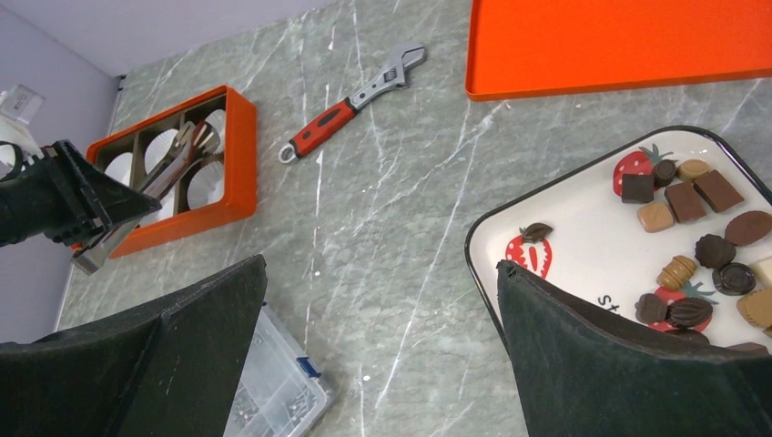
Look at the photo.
How far is the chocolate at pixel (748,227) from my fingertips? Use a full sentence. The separation between the fingertips and the chocolate at pixel (748,227) measures 36.4 cm.
Does the strawberry tray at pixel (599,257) lie on the left-hand or right-hand side of the gripper? Use a full sentence. Aligning the TCP with the strawberry tray requires a shift to the right.
